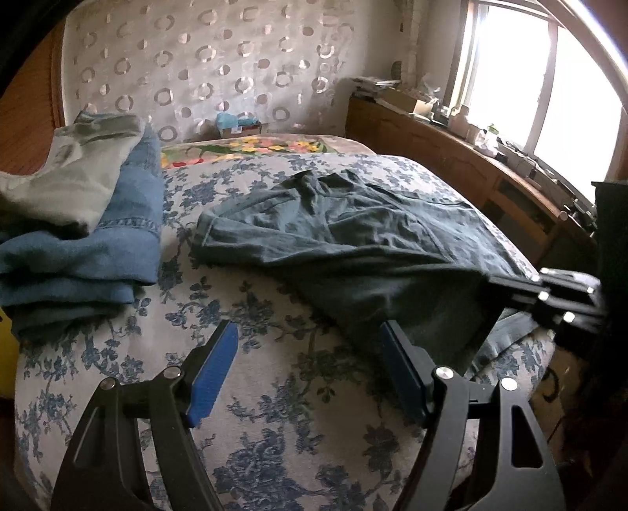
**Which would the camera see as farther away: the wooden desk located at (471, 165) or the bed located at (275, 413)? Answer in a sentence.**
Ranking the wooden desk located at (471, 165) and the bed located at (275, 413) by depth, the farther comes out as the wooden desk.

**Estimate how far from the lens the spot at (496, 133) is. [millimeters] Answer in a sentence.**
The spot at (496, 133) appears at a camera distance of 1063 millimeters.

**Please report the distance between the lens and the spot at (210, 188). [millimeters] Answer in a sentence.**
The spot at (210, 188) has a depth from the camera of 283 millimeters.

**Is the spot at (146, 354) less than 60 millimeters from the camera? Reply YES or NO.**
NO

